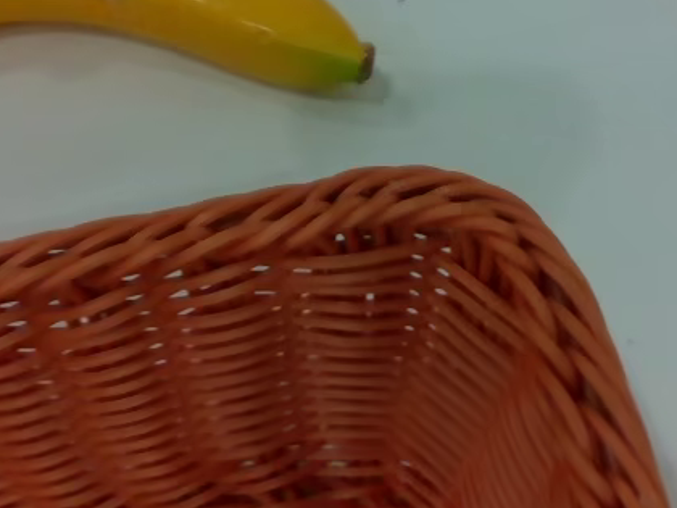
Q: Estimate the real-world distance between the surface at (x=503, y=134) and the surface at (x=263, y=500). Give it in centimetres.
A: Just about 15.0 centimetres.
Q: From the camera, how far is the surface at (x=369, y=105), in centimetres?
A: I'd say 33.5 centimetres.
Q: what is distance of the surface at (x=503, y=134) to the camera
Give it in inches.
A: I'd say 12.9 inches.
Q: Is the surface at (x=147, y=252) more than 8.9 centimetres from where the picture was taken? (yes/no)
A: Yes.
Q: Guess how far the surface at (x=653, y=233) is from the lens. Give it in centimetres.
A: Around 30.9 centimetres.
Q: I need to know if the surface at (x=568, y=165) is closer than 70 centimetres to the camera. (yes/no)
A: Yes.
